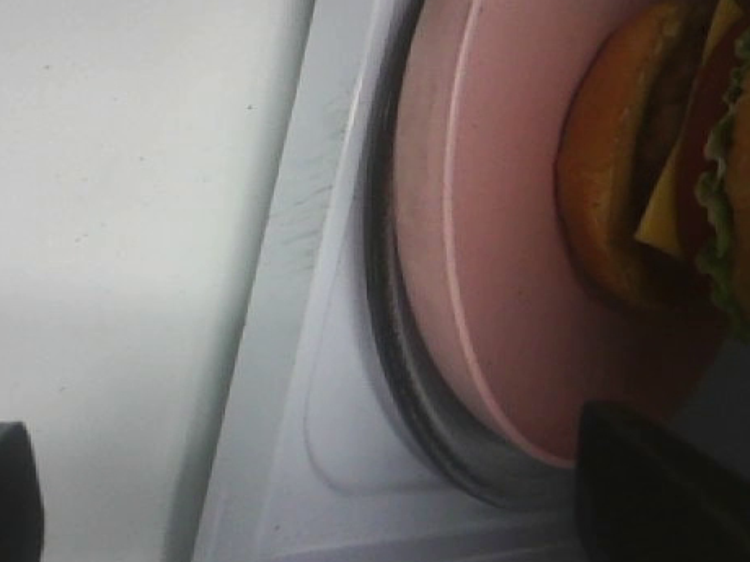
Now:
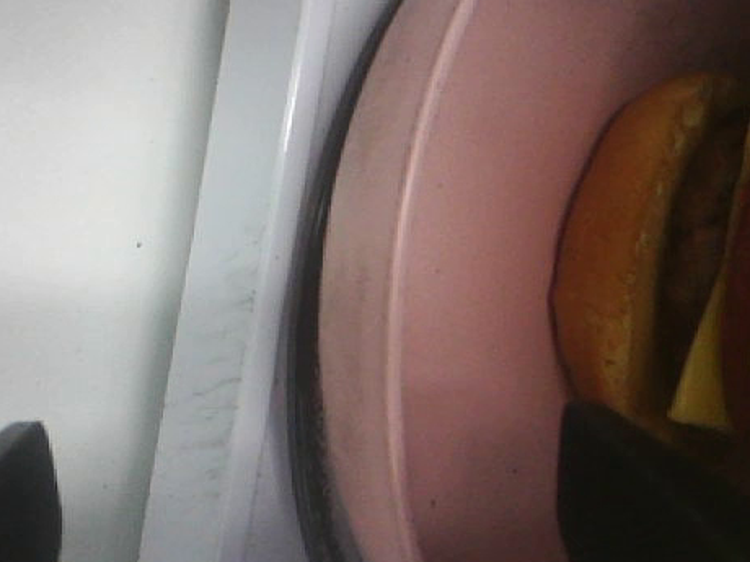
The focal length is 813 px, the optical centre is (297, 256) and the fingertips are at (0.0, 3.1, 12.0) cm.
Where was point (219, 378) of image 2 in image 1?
[315, 189]
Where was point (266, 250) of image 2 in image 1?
[355, 97]
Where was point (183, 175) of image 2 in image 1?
[284, 58]
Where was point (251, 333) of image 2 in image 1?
[342, 155]
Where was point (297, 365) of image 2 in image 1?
[371, 184]
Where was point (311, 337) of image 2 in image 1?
[388, 152]
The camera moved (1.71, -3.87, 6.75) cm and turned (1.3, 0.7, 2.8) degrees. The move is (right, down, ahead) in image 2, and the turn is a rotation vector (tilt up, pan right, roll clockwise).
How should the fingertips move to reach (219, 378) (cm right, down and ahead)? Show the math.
Same point in image 1: (315, 189)
Lens distortion: small
Corrected for the turn = (315, 189) rotated by (-1.3, -0.7, -2.8) degrees = (302, 207)
Parallax in y = 207 − 378 = -171 px
Pixels from centre = 207 − 256 = -49 px
Depth = (focal length × move down − pixels from centre × move ahead) / parallax = (813 × (-3.87) − (-49) × 6.75) / (-171) = (-3146.31 − (-330.75)) / (-171) = -2815.56 / (-171) = 16.5 cm
Right of the camera = (x − centre x) × depth / focal length = (219 − 297) × 16.5 / 813 = -1.6 cm
Down from the camera = (y − centre y) × depth / focal length = (378 − 256) × 16.5 / 813 = 2.5 cm
Offset = (right, down, depth) − fingertips = (-1.6, 2.5, 16.5) − (0.0, 3.1, 12.0) = (-1.6, -0.6, 4.5) cm
Would the fingertips close on that exact spot? no
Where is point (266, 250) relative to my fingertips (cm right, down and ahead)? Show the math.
Same point in image 1: (355, 97)
Lens distortion: small
Corrected for the turn = (355, 97) rotated by (-1.3, -0.7, -2.8) degrees = (337, 114)
Parallax in y = 114 − 250 = -136 px
Pixels from centre = 114 − 256 = -142 px
Depth = (focal length × move down − pixels from centre × move ahead) / parallax = (813 × (-3.87) − (-142) × 6.75) / (-136) = (-3146.31 − (-958.5)) / (-136) = -2187.81 / (-136) = 16.1 cm
Right of the camera = (x − centre x) × depth / focal length = (266 − 297) × 16.1 / 813 = -0.6 cm
Down from the camera = (y − centre y) × depth / focal length = (250 − 256) × 16.1 / 813 = -0.1 cm
Offset = (right, down, depth) − fingertips = (-0.6, -0.1, 16.1) − (0.0, 3.1, 12.0) = (-0.6, -3.2, 4.1) cm
Would the fingertips close on that exact spot? no
